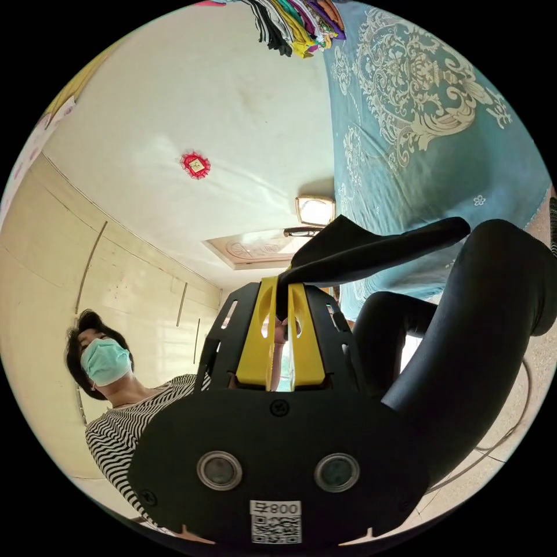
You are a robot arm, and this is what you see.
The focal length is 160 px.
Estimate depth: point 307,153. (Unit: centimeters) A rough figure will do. Approximately 109 centimeters.
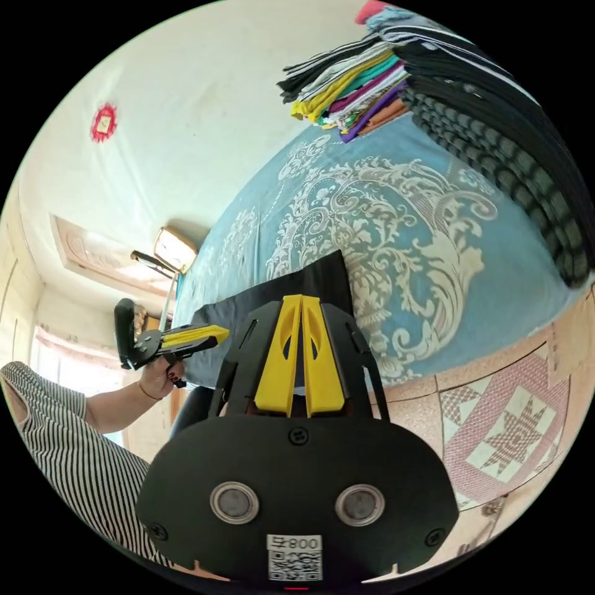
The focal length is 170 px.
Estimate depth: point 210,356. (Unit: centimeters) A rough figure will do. Approximately 53 centimeters.
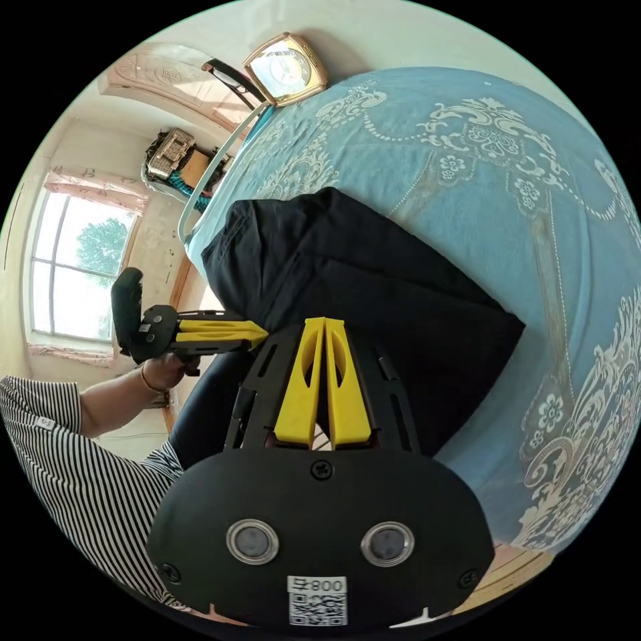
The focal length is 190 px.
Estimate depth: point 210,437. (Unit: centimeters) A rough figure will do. Approximately 33 centimeters.
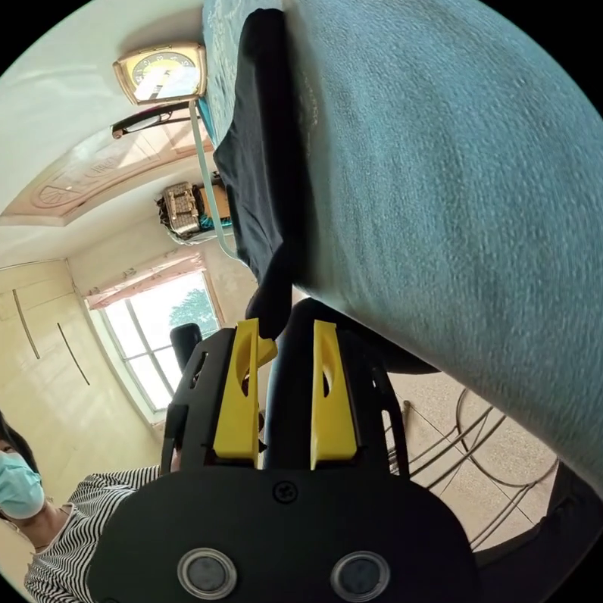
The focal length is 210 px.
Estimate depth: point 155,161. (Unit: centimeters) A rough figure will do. Approximately 160 centimeters.
